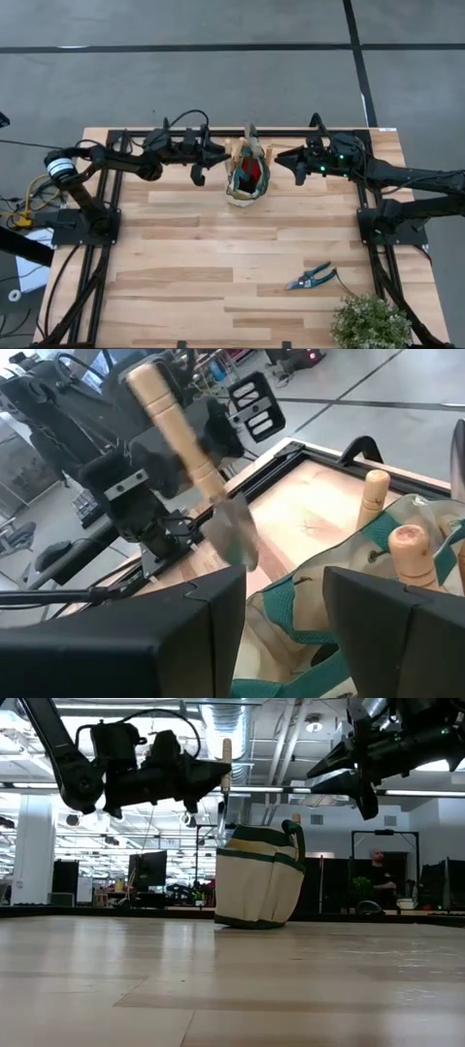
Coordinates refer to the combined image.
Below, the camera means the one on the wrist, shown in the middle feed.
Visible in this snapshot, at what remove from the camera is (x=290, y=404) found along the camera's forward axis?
3.696 meters

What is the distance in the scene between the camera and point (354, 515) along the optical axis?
0.460 meters

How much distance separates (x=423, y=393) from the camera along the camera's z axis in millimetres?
2252

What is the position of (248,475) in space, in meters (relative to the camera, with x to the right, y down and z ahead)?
(0.040, -0.115, 0.762)

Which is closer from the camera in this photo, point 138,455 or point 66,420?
point 138,455

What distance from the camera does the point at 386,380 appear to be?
2757 mm

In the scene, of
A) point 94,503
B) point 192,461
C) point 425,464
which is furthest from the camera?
point 425,464

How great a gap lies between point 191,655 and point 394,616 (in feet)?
0.140

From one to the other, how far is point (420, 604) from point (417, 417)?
2479 millimetres

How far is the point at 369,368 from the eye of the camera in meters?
3.192

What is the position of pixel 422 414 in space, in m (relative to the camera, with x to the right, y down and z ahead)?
(1.304, -0.747, 2.065)

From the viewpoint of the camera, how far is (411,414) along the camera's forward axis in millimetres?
2147

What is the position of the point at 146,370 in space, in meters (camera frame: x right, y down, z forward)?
(-0.053, -0.095, 0.202)

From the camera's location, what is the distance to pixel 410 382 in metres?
2.489

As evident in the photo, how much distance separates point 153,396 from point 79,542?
2.766ft

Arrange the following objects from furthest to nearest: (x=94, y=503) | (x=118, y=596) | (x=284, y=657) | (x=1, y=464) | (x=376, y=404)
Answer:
(x=1, y=464), (x=376, y=404), (x=94, y=503), (x=118, y=596), (x=284, y=657)

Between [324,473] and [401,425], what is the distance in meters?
1.890

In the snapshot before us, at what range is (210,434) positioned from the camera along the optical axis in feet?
0.754

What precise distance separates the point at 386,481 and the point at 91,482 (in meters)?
0.426

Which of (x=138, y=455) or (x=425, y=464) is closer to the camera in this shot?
(x=138, y=455)

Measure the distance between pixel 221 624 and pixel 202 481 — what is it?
171 mm

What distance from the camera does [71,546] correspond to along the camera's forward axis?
948 mm

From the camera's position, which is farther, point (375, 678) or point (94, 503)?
point (94, 503)
